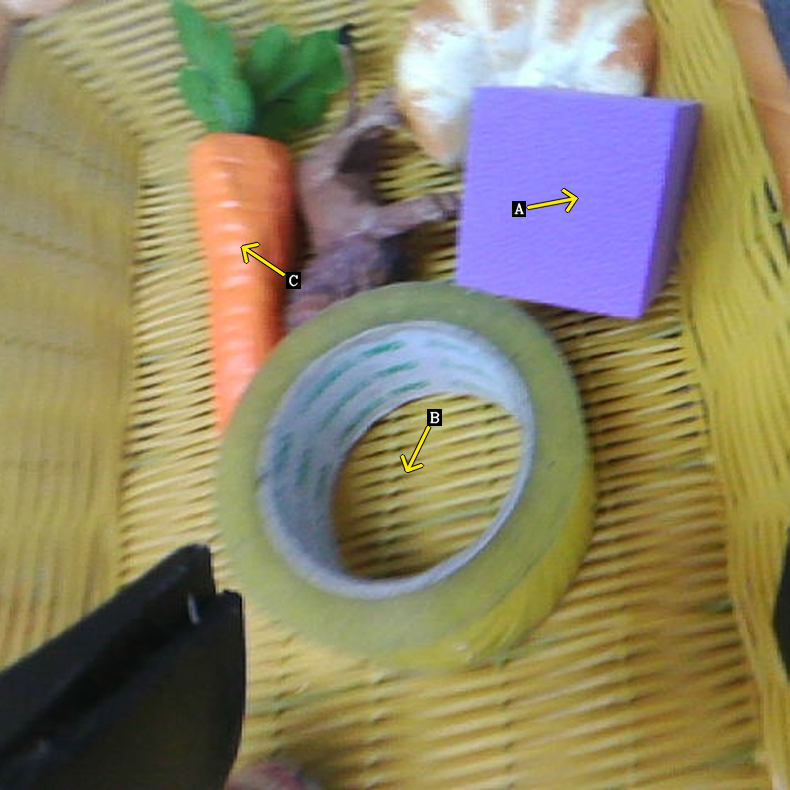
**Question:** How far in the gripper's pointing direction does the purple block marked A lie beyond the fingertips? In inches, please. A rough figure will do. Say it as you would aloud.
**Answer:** six inches

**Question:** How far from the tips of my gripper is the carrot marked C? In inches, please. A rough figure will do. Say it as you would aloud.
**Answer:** nine inches

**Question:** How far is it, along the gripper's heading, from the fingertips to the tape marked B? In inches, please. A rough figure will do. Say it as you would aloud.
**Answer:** six inches

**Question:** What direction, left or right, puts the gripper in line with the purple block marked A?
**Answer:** right

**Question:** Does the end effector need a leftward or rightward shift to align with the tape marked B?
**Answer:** left

